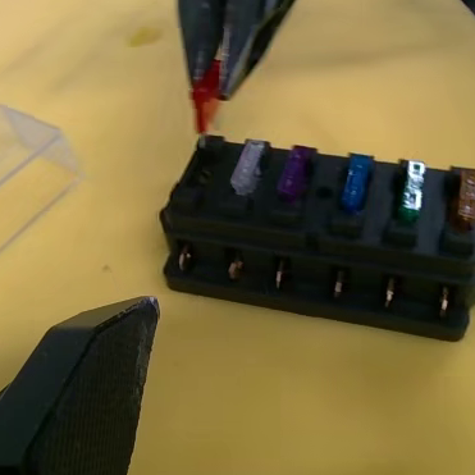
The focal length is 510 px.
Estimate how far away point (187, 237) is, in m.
0.159
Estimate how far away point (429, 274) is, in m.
0.146
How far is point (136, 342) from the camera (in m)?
0.091
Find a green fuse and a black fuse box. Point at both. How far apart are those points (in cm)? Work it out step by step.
Green fuse: pixel (410, 206), depth: about 14.4 cm
Black fuse box: pixel (310, 257), depth: about 15.2 cm
Difference across the image: about 3.1 cm
Depth difference = 15.2 - 14.4 = 0.8 cm
Distance = sqrt(difference across the image^2 + depth difference^2) = sqrt(3.1^2 + 0.8^2) = 3.2 cm
